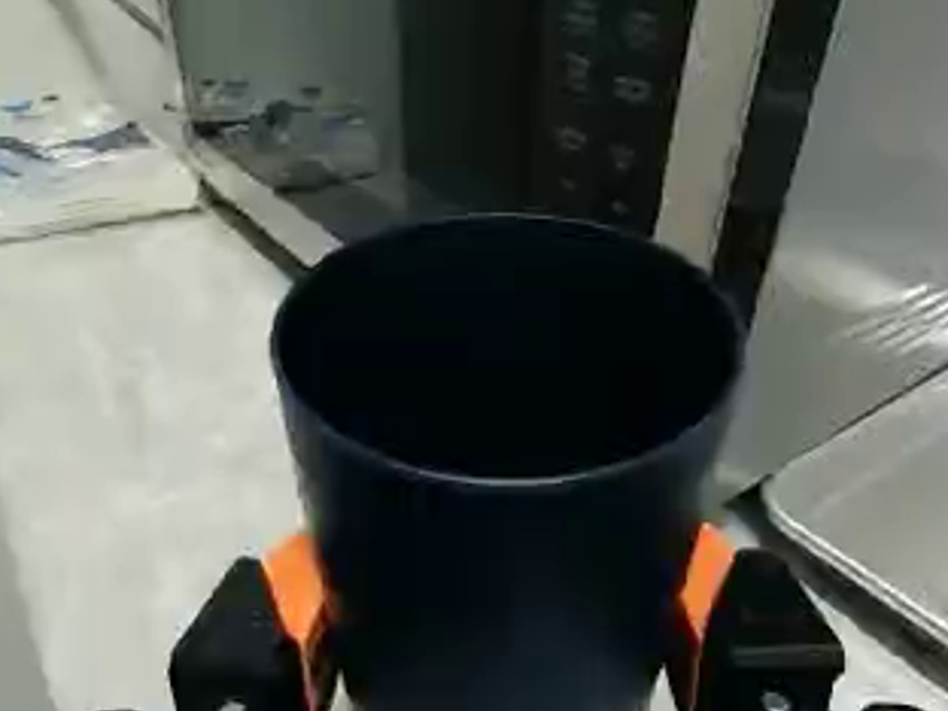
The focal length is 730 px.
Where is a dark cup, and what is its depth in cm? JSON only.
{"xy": [505, 387], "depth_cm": 16.6}
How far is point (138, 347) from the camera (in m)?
0.433
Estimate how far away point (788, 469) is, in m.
0.320
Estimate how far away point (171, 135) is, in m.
0.630
